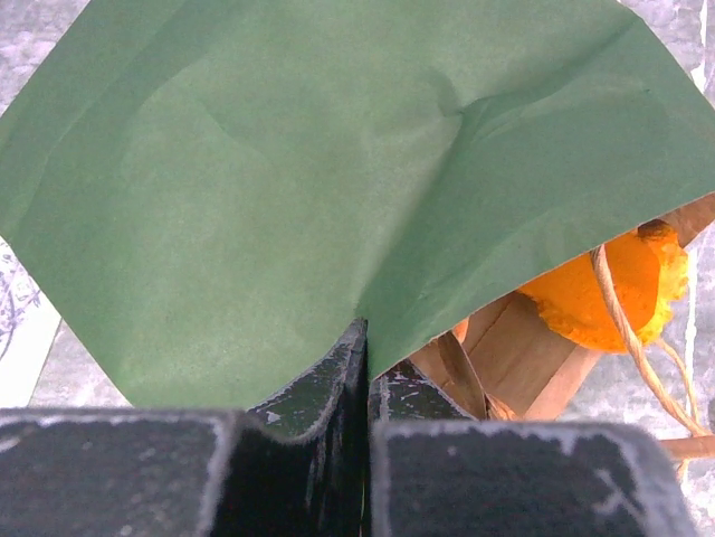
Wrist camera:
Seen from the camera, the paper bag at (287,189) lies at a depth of 19.9 cm.
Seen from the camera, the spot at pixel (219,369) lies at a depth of 19.1 cm.
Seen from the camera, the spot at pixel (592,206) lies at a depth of 11.8 cm.
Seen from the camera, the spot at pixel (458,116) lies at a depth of 17.6 cm.
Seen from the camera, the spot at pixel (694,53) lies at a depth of 28.2 cm.
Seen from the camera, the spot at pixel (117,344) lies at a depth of 20.6 cm.
